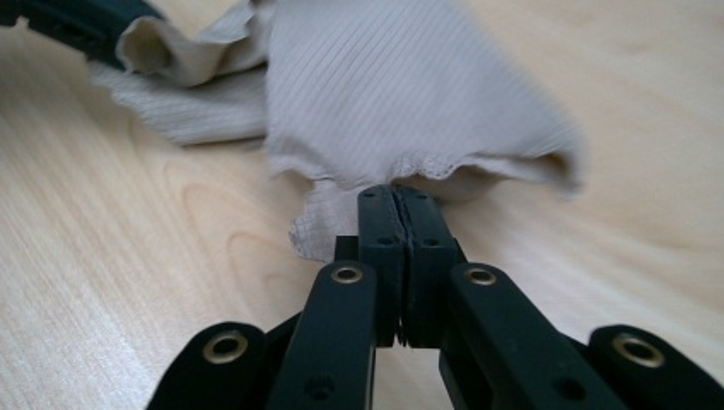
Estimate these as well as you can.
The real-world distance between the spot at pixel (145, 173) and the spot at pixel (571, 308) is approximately 7 inches.
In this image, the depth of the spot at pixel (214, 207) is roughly 6 inches.
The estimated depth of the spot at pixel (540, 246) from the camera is 6 inches.
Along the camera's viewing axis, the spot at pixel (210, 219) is 6 inches out.
